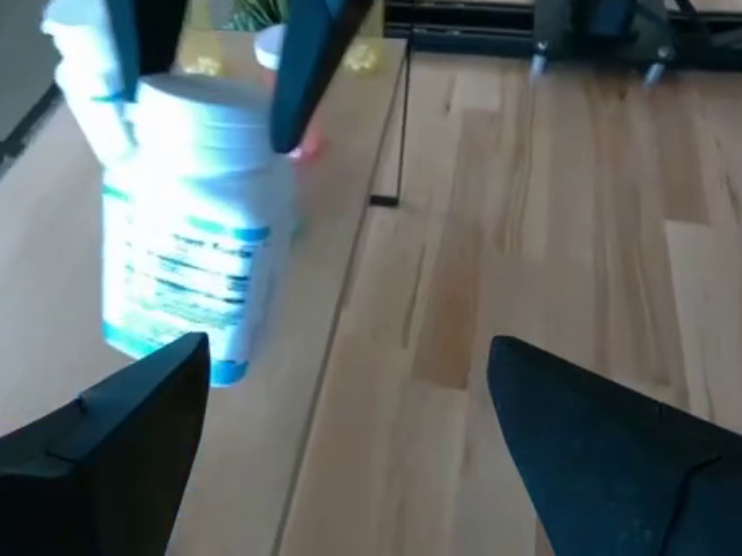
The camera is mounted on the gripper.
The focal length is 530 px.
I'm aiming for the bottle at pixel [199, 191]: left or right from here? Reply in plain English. For alignment with the bottle at pixel [199, 191], the direction of travel is left.
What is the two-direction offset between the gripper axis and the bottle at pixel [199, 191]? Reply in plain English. The sideways and vertical offset from the gripper's axis to the bottle at pixel [199, 191] is 37 mm left and 30 mm up.
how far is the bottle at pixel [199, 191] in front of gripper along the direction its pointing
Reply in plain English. In the gripper's forward direction, the gap from the tips to the bottle at pixel [199, 191] measures 27 mm.
